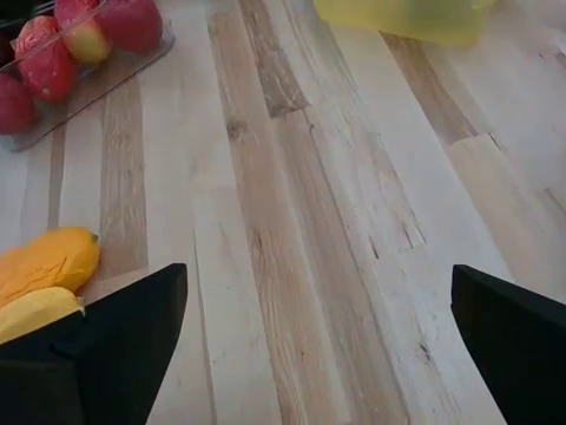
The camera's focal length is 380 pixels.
**Does the right half of the photo contain more or less of the apple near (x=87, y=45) than the left half?**
less

**If pixels are streamed from the bottom row upward, does the apple arrive before the yellow-green fruit near (x=45, y=305)?**
no

**If a depth image from this camera shows near things brighter, would the apple appear brighter than the yellow-green fruit near (x=45, y=305)?**
no

**Splitting the image down the middle and listing items per half, on which half's list, left or right, does the apple appear?**
left

